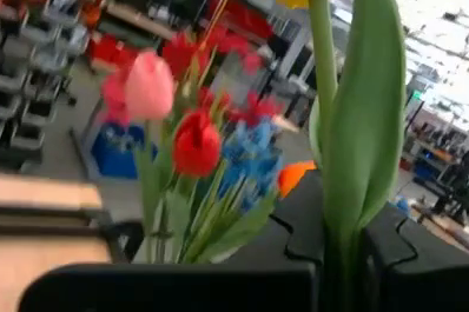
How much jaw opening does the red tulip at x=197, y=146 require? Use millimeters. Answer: 27 millimeters.
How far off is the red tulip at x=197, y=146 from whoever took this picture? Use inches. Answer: 8.7 inches.
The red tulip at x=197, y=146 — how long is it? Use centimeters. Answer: 4.0 centimeters.
